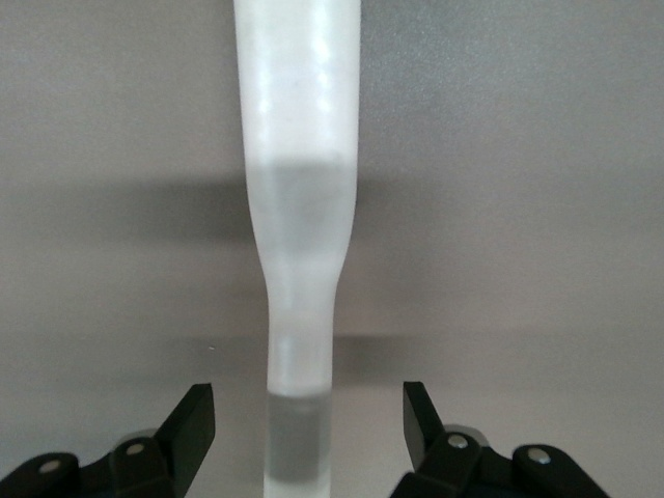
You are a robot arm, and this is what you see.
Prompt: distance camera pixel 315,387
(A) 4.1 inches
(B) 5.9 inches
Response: B

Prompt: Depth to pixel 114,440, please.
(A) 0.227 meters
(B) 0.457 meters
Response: A

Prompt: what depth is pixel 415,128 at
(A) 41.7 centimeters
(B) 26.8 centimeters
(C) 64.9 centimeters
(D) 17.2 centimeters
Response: D

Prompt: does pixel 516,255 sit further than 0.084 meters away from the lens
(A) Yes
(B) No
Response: A

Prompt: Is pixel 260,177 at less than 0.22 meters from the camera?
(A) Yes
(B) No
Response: A

